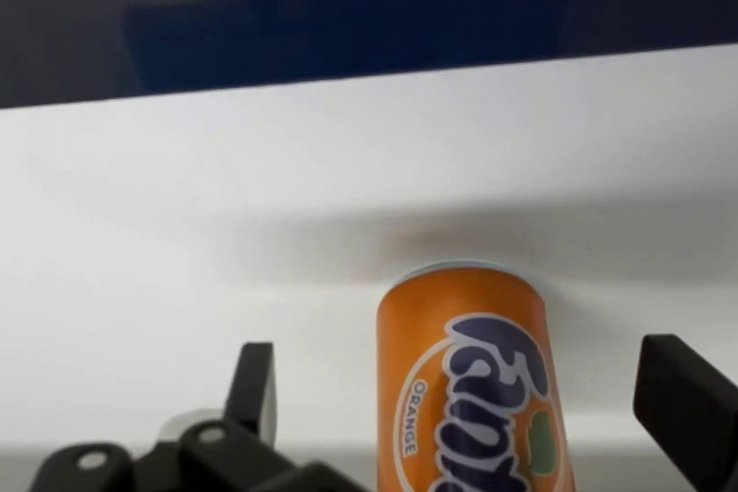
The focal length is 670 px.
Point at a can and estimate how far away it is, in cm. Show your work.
Location: (461, 379)
Edge pixels: (377, 395), (555, 385)
Size in pixels = √((555 - 377)² + (395 - 385)²) = 178 px
True size ≈ 5.3 cm
Depth = focal length × true size / size in pixels = 670 × 5.3 / 178 = 19.9 cm
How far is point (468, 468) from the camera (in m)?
0.177
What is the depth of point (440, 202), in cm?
19.3
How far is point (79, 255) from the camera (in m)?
0.225
